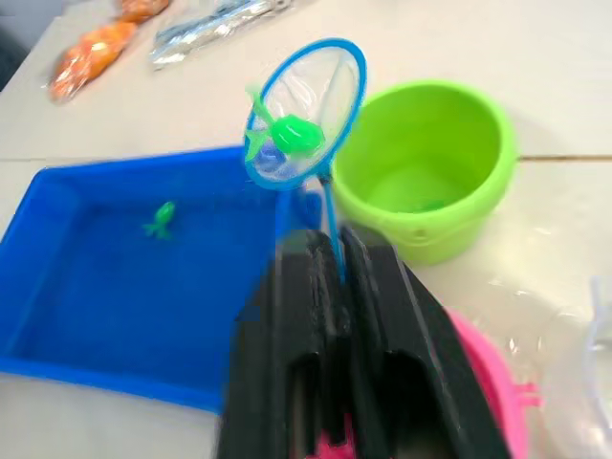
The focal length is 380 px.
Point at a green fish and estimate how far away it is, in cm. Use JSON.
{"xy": [164, 214], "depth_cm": 38.3}
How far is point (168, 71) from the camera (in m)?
0.53
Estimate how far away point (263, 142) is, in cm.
18.2
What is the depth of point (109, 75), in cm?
57.5
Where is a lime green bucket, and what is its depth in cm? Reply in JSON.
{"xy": [424, 164], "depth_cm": 29.4}
